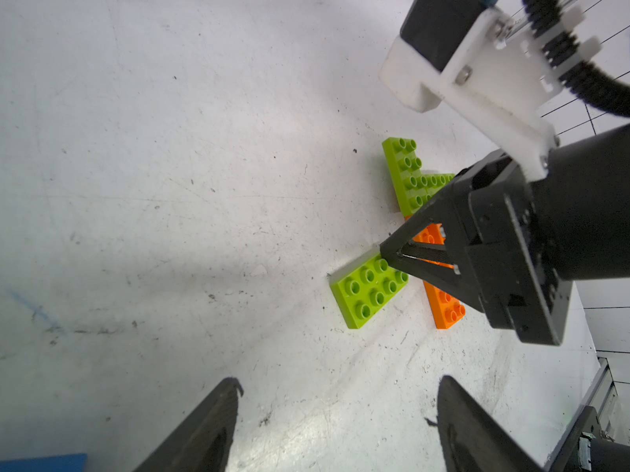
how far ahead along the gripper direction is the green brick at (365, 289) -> I'd say 8.3 cm.
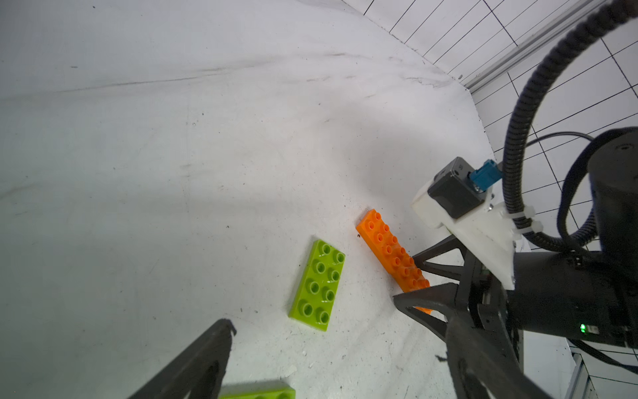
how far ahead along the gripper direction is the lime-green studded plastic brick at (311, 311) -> I'd say 5.5 cm.
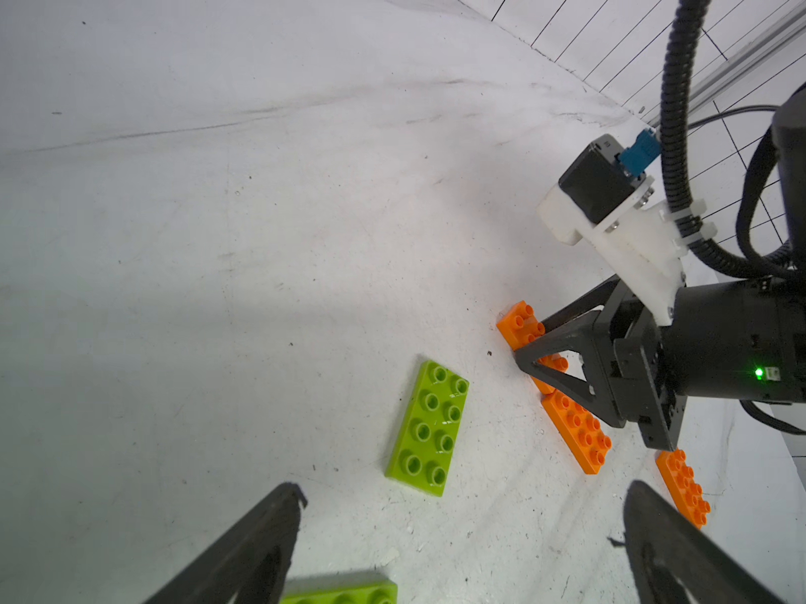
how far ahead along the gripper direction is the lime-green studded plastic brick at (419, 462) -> I'd say 5.9 cm.
